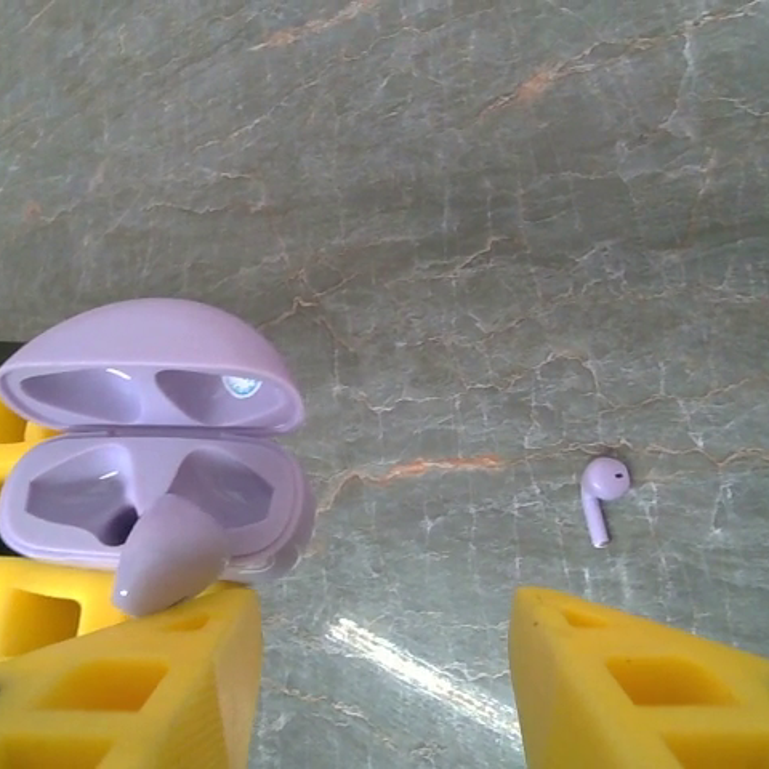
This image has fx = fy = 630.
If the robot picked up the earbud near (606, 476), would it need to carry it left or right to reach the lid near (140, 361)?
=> Left.
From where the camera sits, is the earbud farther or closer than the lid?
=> Farther.
